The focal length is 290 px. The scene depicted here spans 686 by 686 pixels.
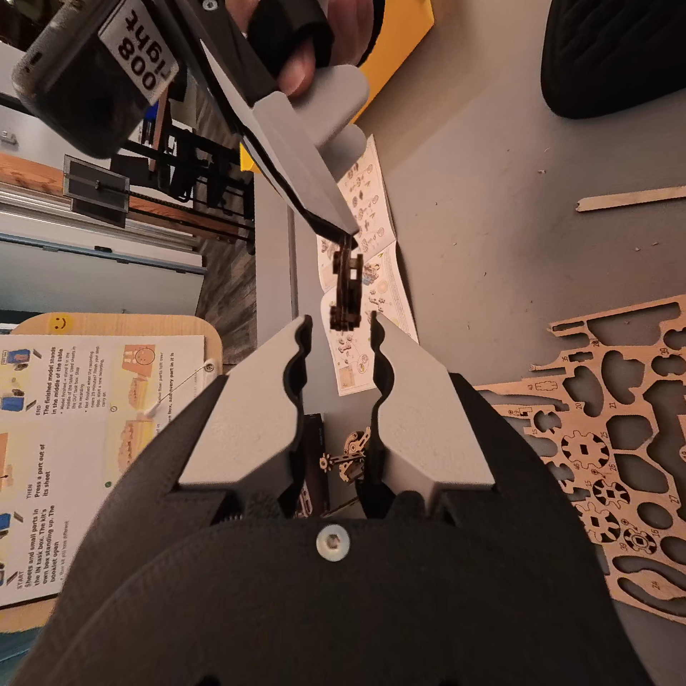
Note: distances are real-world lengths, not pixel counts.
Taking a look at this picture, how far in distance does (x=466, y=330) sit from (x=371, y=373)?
4.90 inches

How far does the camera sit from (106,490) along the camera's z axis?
13.18 inches

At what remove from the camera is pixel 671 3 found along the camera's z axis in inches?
5.90

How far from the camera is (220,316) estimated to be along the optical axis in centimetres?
340.1

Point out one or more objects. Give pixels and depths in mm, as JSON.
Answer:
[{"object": "wooden stick", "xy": [631, 198], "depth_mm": 169}, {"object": "clipboard sheet", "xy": [74, 445], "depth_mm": 332}, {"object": "sub-assembly", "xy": [347, 289], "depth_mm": 138}]

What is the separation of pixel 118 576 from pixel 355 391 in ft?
1.026

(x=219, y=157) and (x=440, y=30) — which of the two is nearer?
(x=440, y=30)

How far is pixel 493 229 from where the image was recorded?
236 millimetres

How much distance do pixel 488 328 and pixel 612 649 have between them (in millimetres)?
216

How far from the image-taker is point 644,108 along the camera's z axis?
6.70 inches

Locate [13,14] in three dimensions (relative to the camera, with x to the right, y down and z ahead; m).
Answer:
(-4.936, -4.920, 4.310)

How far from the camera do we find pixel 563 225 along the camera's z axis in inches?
7.78

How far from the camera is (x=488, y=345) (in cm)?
23.3

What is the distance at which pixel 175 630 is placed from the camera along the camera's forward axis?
0.041m

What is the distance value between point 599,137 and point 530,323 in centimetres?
12.4

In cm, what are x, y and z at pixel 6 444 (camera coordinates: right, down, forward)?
(-36.7, 11.1, 31.4)

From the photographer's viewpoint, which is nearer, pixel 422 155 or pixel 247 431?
pixel 247 431

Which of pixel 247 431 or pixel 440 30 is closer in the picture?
pixel 247 431
